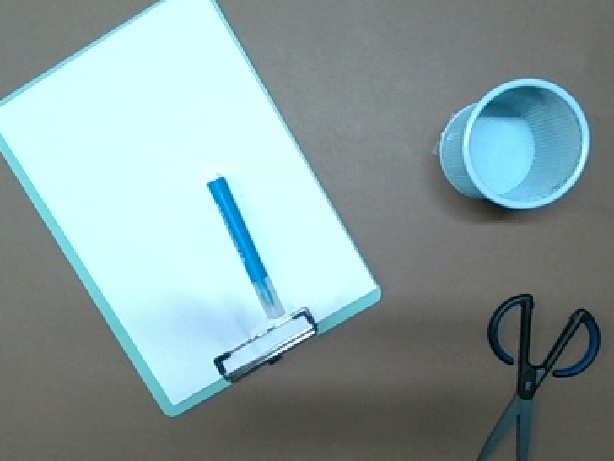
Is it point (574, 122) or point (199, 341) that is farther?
point (199, 341)

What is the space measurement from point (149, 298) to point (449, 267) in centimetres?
26.3

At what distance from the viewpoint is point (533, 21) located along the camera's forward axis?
1.829ft

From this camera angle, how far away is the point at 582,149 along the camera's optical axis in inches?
18.31

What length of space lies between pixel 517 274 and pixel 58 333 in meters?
0.407

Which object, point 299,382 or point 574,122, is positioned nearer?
point 574,122

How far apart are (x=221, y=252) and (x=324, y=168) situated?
0.114 metres

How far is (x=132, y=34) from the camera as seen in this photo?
561mm

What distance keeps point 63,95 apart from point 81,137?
0.125 feet

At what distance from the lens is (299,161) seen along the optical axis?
1.846 feet

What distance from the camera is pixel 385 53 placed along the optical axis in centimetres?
56.1

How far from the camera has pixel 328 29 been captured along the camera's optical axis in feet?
1.840

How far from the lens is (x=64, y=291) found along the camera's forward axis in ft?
1.873

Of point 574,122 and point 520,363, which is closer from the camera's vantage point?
point 574,122

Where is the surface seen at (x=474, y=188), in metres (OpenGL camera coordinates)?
(0.125, 0.031, -0.489)

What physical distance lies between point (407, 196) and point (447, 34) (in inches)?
5.44

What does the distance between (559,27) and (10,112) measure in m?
0.468

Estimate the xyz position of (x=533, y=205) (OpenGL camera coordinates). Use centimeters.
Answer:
(16.1, 1.8, -46.5)

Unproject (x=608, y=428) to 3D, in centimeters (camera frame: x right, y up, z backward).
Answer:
(27.0, -17.7, -56.8)

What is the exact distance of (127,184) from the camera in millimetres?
565

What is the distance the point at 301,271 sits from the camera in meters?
0.565
